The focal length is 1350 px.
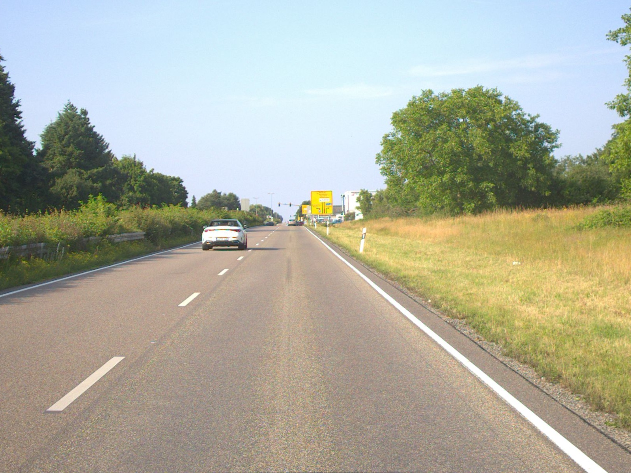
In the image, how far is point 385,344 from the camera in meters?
16.0

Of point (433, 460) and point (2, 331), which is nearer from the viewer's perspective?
point (433, 460)

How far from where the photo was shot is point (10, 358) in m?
14.3

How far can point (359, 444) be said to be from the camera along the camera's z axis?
9.02 metres

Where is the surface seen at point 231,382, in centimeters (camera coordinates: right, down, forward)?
(-77, 132, 1234)

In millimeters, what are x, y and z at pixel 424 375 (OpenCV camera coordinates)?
(1037, 1323, 12908)

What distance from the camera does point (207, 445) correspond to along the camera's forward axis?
899 centimetres

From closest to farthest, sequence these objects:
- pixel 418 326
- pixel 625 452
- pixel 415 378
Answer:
pixel 625 452
pixel 415 378
pixel 418 326

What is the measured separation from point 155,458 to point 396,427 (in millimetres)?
2087

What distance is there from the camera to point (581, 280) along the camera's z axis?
30.4 metres

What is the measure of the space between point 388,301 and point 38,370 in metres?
11.4

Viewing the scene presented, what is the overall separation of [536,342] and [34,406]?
7.44m

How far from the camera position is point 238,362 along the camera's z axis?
14.0 metres

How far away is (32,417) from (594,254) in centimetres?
2897

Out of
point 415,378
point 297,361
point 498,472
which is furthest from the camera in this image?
point 297,361

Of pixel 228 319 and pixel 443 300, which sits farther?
pixel 443 300

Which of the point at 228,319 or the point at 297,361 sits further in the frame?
the point at 228,319

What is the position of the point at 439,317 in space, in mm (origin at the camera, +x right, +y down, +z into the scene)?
(1854, 1203, 20142)

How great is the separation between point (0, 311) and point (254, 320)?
14.1 ft

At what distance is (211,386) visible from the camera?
39.5ft

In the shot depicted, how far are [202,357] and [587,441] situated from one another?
6.07 metres

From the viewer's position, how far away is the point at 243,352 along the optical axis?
14.9m

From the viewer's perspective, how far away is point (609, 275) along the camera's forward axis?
29.7m
